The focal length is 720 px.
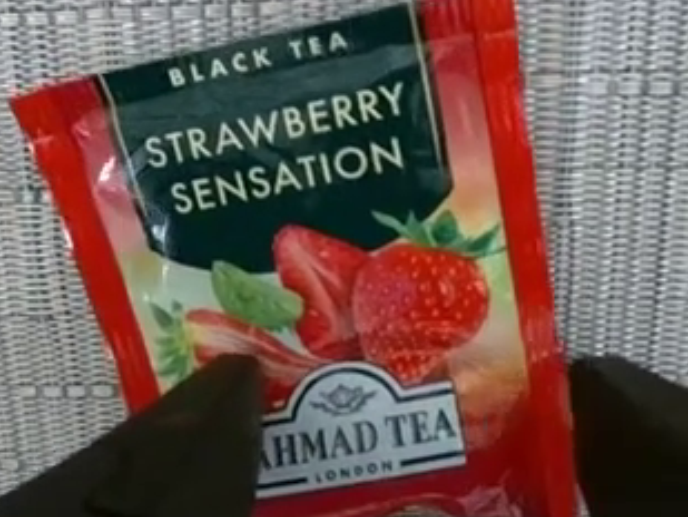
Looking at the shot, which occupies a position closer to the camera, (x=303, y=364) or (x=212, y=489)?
(x=212, y=489)

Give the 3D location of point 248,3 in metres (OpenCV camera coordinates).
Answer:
(-0.012, -0.033, 0.092)

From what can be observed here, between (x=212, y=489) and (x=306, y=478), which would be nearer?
(x=212, y=489)

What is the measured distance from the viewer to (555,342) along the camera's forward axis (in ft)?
0.331

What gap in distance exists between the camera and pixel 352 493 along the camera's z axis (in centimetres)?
10.6

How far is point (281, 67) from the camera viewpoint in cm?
9.2

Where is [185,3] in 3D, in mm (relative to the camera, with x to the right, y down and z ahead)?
(-20, -33, 92)

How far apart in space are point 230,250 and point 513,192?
0.039m

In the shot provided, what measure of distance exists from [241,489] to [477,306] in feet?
0.128

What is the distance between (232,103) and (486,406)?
0.054m

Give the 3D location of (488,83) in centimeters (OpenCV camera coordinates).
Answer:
(1.8, -2.2, 9.2)

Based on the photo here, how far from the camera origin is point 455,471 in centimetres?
10.5

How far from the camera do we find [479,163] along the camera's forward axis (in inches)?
3.72

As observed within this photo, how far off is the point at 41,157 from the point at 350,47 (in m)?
0.044

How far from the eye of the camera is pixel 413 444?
104 mm

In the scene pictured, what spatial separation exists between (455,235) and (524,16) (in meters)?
0.029

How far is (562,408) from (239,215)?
0.174ft

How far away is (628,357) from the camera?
0.103 metres

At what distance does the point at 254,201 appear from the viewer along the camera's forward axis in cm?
9.7

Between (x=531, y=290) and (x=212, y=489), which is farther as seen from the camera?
(x=531, y=290)

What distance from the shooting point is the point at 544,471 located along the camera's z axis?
10.5 cm
